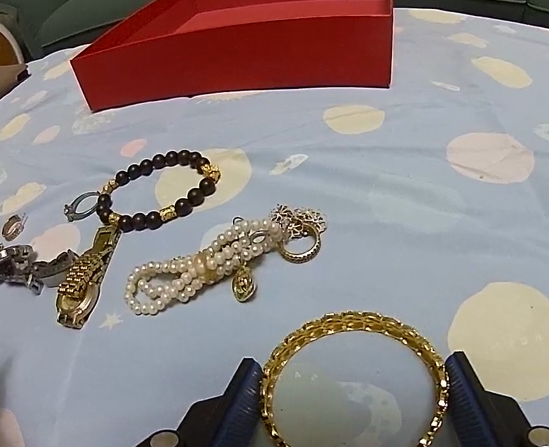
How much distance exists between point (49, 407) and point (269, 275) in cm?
10.6

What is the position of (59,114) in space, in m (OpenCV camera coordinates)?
(-0.200, -0.101, 0.312)

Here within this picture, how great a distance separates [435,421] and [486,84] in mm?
221

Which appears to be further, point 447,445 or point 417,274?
point 417,274

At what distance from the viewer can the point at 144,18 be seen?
339mm

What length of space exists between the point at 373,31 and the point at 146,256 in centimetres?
17.1

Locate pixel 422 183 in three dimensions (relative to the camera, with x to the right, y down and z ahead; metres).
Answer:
(0.066, -0.019, 0.168)

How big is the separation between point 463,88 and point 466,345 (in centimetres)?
18.0

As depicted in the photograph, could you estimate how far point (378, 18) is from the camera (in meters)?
0.197

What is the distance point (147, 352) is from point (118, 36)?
29.1cm

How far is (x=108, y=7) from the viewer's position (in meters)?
0.927

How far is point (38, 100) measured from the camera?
363 mm

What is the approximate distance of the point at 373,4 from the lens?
0.365 m

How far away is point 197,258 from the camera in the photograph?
0.489 feet

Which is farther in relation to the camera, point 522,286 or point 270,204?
point 270,204

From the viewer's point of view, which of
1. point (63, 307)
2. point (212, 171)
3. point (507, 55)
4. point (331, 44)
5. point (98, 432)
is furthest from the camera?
point (507, 55)

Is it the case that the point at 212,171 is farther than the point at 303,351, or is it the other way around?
the point at 212,171

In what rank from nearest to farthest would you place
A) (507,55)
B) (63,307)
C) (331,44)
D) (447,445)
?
(447,445)
(63,307)
(331,44)
(507,55)

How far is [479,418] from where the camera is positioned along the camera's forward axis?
2.97 inches

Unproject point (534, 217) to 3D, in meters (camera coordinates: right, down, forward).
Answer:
(0.111, -0.005, 0.143)

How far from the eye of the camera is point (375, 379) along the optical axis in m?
0.113

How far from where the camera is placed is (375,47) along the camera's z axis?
212 mm

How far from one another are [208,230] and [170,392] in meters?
0.073
